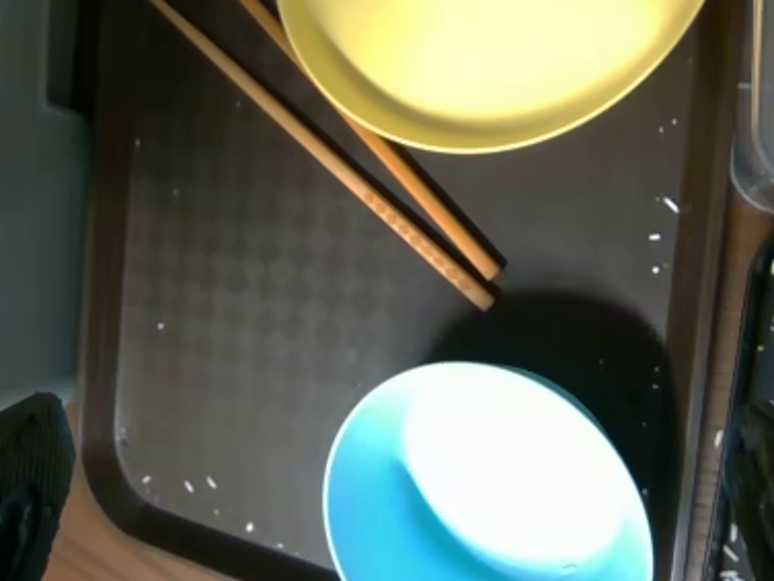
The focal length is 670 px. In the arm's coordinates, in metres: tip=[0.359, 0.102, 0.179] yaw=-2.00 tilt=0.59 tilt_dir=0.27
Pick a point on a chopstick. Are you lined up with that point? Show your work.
Chopstick: at (407, 228)
Going straight down, the gripper lands at: (575, 307)
Gap right in the image: about -0.071 m
Gap up in the image: about 0.030 m
Image right, in the arm's axes = (cos(yaw), sin(yaw)) = (cos(-2.00), sin(-2.00)) = (-0.416, -0.909)
Image up, in the arm's axes = (-sin(yaw), cos(yaw)) = (0.909, -0.416)
Move = gap right * image right + gap up * image up = -0.071 * (-0.416, -0.909) + 0.030 * (0.909, -0.416) = (0.057, 0.052) m
New position = tip + move = (0.359, 0.102) + (0.057, 0.052) = (0.416, 0.154) m
Length of the move = sqrt(0.057^2 + 0.052^2) = 0.077 m
Lined up (within 0.02 m)? 0.077 >= 0.02, so no
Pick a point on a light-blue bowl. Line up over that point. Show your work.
Light-blue bowl: at (393, 545)
Going straight down, the gripper lands at: (575, 307)
Gap right in the image: about -0.069 m
Gap up in the image: about -0.099 m
Image right, in the arm's axes = (cos(yaw), sin(yaw)) = (cos(-2.00), sin(-2.00)) = (-0.416, -0.909)
Image up, in the arm's axes = (-sin(yaw), cos(yaw)) = (0.909, -0.416)
Move = gap right * image right + gap up * image up = -0.069 * (-0.416, -0.909) + (-0.099) * (0.909, -0.416) = (-0.061, 0.104) m
New position = tip + move = (0.359, 0.102) + (-0.061, 0.104) = (0.298, 0.206) m
Length of the move = sqrt((-0.061)^2 + 0.104^2) = 0.121 m
Lined up to begin with (within 0.02 m)? 0.121 >= 0.02, so no
